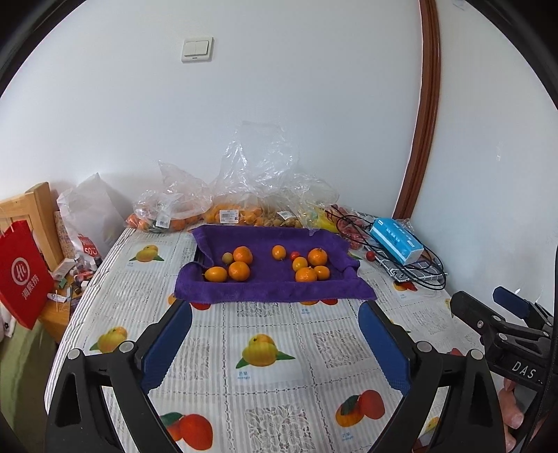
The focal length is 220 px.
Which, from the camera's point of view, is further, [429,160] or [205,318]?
[429,160]

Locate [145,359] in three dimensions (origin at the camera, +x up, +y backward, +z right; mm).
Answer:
(-45, -61, -49)

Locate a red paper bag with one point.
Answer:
[21, 275]

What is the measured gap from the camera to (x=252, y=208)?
589mm

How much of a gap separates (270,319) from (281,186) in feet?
0.878

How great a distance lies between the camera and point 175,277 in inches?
15.73

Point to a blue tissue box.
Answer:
(396, 240)

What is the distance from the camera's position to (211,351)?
11.09 inches

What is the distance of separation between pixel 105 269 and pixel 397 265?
723 mm

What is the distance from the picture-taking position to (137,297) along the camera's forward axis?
0.336 m

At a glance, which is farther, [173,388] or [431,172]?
[431,172]

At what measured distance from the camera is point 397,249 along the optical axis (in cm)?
52.4

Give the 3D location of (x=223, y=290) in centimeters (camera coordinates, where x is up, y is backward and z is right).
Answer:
(-8.5, -35.9, -8.9)

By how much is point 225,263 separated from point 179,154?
0.384 m

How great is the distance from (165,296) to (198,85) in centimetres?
56.0

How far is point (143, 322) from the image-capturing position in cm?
29.5

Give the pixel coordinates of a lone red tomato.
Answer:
(370, 255)

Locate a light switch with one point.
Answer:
(197, 49)

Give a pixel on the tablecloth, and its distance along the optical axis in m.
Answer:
(265, 335), 0.323 m

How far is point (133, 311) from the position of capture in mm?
308

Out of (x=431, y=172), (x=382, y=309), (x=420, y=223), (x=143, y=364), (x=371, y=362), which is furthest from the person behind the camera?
(x=420, y=223)

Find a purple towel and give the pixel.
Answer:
(272, 279)

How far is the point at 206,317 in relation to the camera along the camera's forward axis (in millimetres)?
335
